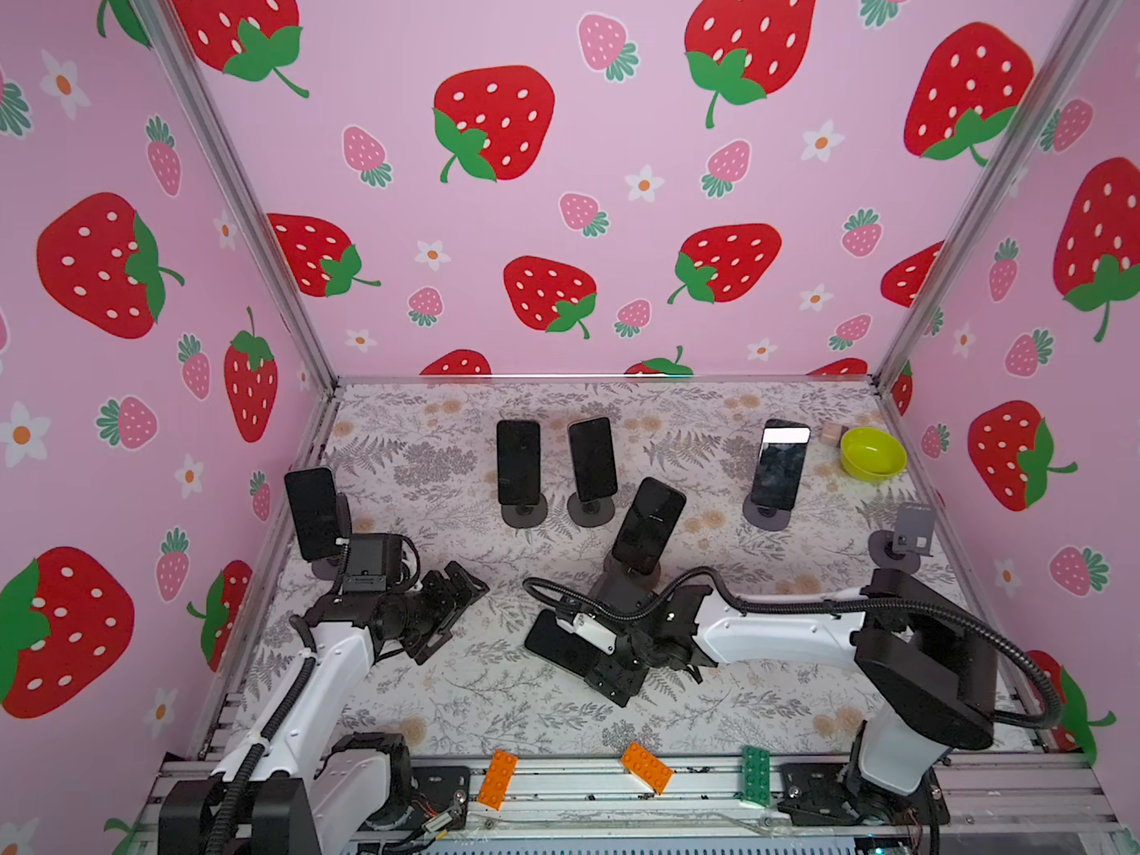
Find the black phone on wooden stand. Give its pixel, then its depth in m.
(642, 536), 1.022 m
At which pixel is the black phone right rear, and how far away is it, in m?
(782, 449), 0.958 m
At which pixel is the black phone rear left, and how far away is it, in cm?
(519, 449), 95.5 cm
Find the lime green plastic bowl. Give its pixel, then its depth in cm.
(871, 454), 110.4 cm
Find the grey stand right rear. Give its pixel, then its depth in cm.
(768, 519), 102.2 cm
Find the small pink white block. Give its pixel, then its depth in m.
(830, 431), 1.120 m
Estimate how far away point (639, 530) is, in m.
1.043
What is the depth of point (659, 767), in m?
0.763
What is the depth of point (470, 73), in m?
0.834
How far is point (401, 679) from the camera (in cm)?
85.3
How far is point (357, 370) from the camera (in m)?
1.245
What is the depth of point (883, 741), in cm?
58.1
